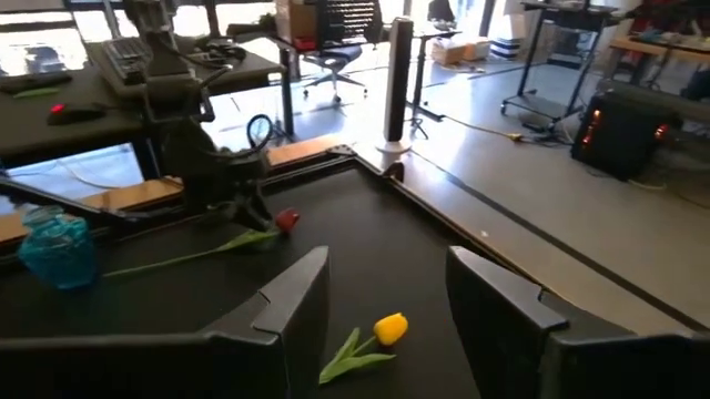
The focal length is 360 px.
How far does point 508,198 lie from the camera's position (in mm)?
2349

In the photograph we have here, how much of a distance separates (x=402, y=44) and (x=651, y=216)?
1.951m

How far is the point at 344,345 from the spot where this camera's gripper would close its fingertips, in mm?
421

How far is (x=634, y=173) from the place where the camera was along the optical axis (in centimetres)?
256.1

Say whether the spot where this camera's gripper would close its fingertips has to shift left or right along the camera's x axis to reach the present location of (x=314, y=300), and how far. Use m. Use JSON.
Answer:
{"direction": "left", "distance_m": 0.021}

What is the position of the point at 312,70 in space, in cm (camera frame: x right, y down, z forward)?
(-52.3, -137.0, 380.9)

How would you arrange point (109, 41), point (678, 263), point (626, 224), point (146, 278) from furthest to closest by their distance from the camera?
point (626, 224) → point (678, 263) → point (109, 41) → point (146, 278)

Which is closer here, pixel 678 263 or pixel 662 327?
pixel 662 327

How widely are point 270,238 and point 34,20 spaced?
275.5 cm

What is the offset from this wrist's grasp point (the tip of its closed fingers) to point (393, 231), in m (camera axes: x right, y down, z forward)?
(0.051, 0.043, 0.596)

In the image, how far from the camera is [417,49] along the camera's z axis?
327.0 cm

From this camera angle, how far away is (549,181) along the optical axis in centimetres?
254.6

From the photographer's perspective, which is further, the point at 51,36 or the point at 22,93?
the point at 51,36

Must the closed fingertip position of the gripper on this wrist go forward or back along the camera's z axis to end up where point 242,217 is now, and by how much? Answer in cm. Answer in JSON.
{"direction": "forward", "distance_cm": 45.6}

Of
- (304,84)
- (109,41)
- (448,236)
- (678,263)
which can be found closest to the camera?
(448,236)

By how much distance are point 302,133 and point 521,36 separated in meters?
3.537

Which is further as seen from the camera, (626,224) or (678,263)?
(626,224)

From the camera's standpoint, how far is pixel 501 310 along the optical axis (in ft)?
0.239

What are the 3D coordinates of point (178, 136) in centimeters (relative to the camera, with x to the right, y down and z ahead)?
(-23.4, -8.0, 45.7)

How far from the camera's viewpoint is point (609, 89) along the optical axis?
2592mm

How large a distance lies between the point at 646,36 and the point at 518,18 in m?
2.355

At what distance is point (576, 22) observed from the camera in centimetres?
296.0

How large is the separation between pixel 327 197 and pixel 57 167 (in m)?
2.403

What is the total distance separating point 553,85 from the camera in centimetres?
398.3

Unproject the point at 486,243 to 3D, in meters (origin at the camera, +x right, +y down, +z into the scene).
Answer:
(0.226, 0.079, 0.651)

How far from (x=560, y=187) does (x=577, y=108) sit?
1.384 m

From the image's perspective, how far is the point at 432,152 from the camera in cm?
286.6
